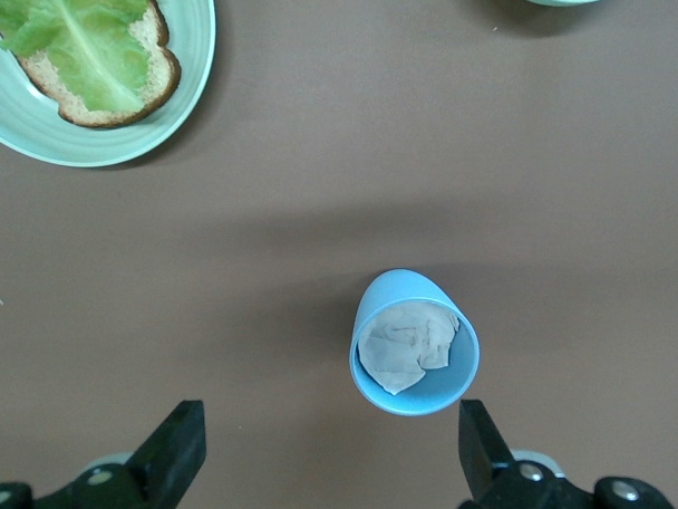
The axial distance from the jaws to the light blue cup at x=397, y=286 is 0.134 m.
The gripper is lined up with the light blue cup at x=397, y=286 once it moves 0.035 m right and 0.023 m up.
